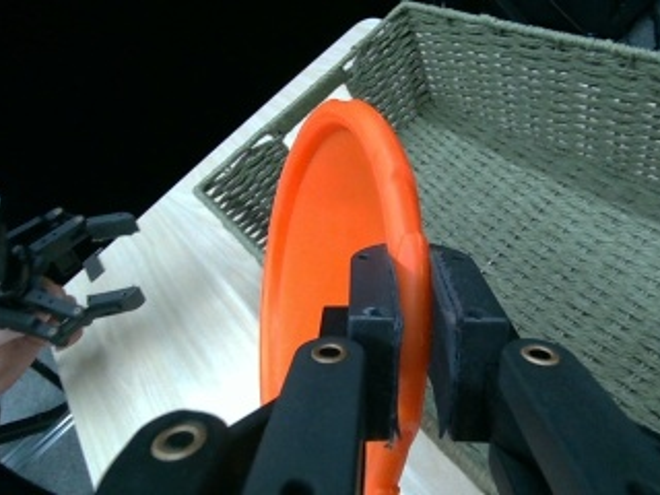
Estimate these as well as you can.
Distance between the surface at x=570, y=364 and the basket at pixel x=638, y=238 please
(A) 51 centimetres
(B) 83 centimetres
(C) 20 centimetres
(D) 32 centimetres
D

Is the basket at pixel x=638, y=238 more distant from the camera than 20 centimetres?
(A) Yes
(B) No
A

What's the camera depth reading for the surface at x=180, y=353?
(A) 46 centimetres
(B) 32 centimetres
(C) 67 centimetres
A

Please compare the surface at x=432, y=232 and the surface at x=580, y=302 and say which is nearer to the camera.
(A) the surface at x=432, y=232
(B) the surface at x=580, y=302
B

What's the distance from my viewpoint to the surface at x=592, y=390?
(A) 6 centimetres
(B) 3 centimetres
A

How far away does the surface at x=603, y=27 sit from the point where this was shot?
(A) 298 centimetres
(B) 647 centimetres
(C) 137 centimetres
C

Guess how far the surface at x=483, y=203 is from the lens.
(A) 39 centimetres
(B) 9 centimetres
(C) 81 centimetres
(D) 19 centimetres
A

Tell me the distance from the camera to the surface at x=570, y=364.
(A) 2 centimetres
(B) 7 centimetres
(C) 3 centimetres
B

